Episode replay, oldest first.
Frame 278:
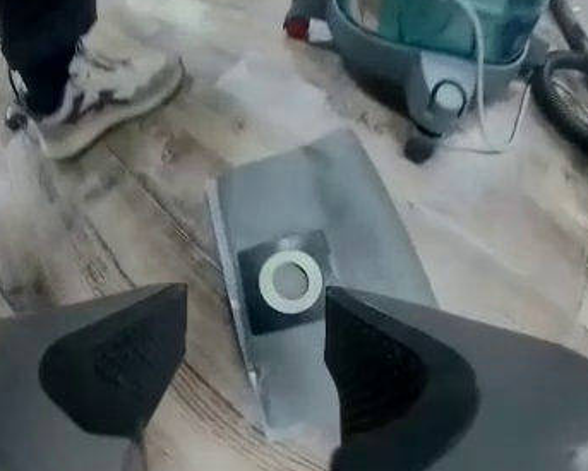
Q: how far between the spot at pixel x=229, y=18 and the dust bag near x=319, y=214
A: 47.5 cm
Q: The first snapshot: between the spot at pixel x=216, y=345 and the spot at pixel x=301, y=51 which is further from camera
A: The spot at pixel x=301, y=51
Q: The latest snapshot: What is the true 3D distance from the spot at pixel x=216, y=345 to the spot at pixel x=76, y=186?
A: 32.3 cm
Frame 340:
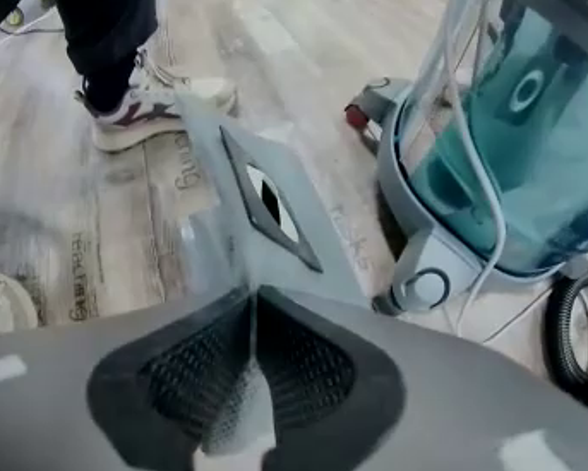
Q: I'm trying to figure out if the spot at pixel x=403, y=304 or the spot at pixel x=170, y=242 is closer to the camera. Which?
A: The spot at pixel x=403, y=304
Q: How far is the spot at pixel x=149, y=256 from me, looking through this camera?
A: 34.6 cm
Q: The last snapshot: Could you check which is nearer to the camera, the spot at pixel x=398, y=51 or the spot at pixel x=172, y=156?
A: The spot at pixel x=172, y=156
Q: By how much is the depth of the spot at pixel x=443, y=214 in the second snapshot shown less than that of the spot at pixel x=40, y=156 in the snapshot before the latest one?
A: 7.2 cm
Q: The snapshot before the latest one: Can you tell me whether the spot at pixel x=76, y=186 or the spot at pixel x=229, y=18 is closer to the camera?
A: The spot at pixel x=76, y=186
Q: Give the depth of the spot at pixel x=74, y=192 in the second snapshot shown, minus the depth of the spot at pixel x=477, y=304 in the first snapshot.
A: 9.7 cm
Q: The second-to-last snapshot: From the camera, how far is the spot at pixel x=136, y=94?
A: 31.2 cm
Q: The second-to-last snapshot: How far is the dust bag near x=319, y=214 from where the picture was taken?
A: 29.4 cm
